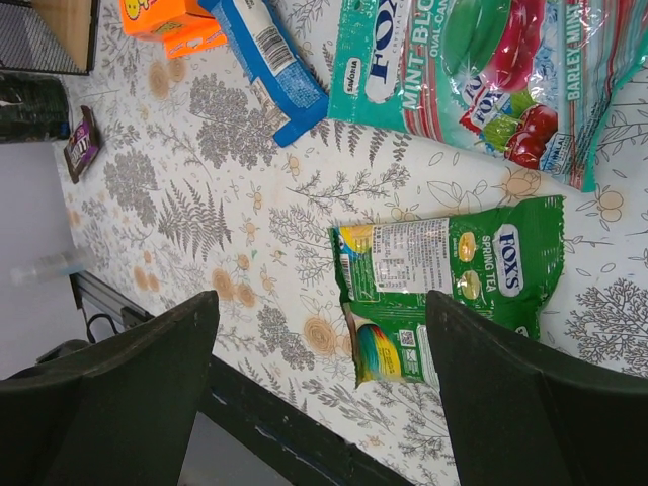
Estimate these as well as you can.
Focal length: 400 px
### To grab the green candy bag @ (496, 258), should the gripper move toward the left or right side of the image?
Right

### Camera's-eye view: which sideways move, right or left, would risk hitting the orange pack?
Left

